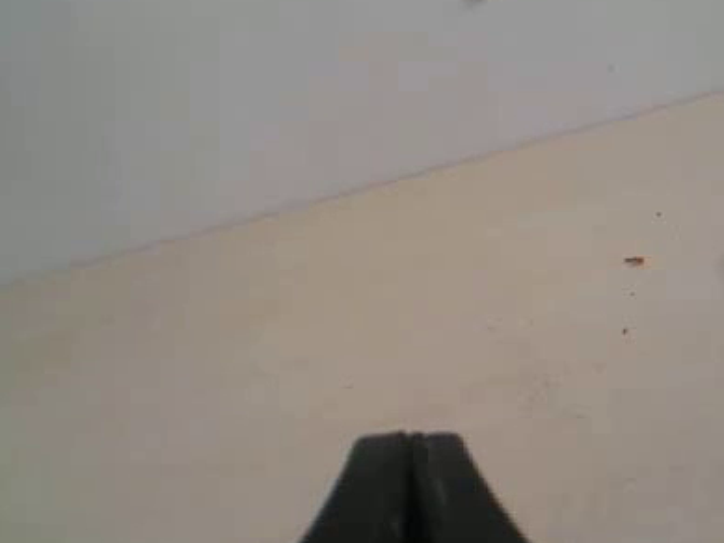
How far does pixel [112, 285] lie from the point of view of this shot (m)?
0.659 meters
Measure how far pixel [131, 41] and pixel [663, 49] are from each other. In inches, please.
15.0 inches
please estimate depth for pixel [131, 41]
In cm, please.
62.0 centimeters
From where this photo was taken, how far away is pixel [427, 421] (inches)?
17.5 inches
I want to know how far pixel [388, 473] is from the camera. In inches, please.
4.0 inches
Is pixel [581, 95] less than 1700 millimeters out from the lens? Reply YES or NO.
YES
